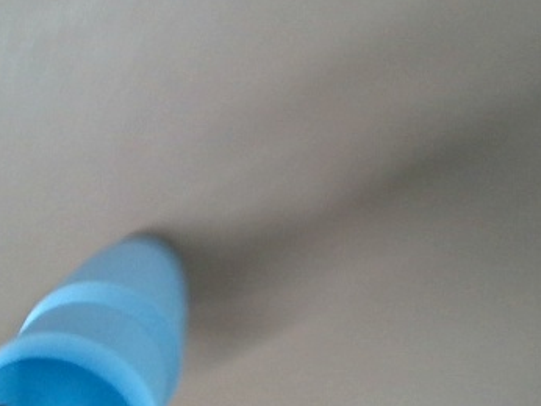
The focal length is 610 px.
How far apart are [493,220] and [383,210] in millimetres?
65

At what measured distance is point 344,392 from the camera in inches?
15.93

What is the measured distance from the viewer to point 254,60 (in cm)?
34.4

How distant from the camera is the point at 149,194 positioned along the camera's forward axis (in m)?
0.365

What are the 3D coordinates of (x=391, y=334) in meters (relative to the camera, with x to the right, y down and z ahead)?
(0.076, 0.084, 0.393)

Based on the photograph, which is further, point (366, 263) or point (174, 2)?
point (366, 263)

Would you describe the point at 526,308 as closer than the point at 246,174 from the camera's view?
No

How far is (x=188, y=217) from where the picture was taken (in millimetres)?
370

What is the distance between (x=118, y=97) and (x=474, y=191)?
0.216m

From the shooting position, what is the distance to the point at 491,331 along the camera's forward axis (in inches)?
15.47

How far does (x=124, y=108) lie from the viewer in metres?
0.351

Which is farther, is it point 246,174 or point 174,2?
point 246,174

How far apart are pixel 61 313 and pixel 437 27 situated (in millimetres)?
247

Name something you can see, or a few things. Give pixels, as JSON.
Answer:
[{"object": "nested cups", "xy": [96, 383]}]

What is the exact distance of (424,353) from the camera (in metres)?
0.397

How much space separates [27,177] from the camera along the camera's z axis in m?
0.361

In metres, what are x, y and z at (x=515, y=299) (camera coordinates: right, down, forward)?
(0.150, 0.059, 0.387)

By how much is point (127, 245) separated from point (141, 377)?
0.481 feet
